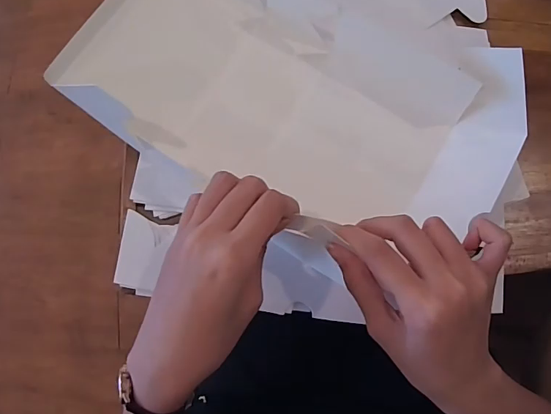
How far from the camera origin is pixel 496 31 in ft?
1.220

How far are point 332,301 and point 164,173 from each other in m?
0.165

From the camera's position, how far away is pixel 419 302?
0.231 m

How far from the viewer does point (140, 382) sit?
256 mm

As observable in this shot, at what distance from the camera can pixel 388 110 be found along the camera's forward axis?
0.359 metres

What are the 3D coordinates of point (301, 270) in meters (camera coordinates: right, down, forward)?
(0.019, 0.047, 0.334)

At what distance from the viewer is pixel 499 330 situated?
65.9 cm

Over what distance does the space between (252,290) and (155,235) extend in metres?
0.117

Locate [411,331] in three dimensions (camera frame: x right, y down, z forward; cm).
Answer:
(7.6, 7.1, 23.9)

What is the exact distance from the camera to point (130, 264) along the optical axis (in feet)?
1.121

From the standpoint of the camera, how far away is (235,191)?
263 millimetres

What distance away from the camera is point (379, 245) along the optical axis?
9.84 inches

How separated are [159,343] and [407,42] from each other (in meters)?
0.314

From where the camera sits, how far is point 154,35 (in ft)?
1.185

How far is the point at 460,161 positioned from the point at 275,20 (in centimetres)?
19.7

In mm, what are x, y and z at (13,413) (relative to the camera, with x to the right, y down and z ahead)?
(-748, 603, 1031)
